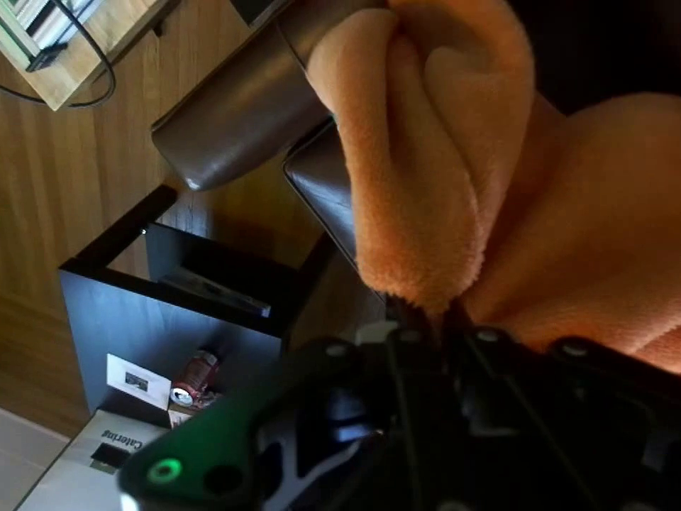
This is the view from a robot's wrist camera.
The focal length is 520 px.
Q1. I'd like to know the distance between the spot at x=235, y=32 and the spot at x=472, y=404. Measure in inches. Just the number.
A1. 46.8

Q2. Now determine: the spot at x=38, y=306 or the spot at x=235, y=32, which is farther from the camera?
A2. spot at x=38, y=306

Q3. How far apart, point to point, are the spot at x=23, y=260 and the spot at x=211, y=168 in inches? Just the number.
A3. 55.0

Q4. how far past the spot at x=211, y=168 is the spot at x=23, y=260, depth-wise
Measure in inches. Just the number.
A4. 41.4

Q5. What's farther from the viewpoint: the spot at x=472, y=404 or the spot at x=50, y=51?
A5. spot at x=50, y=51

Q6. how far is the spot at x=50, y=51 from the spot at x=161, y=216 in real life
Measure in inches. Just the number.
A6. 38.8

Q7. For this image, determine the depth of the spot at x=161, y=216. Measure in inches. Just the number.
A7. 57.9

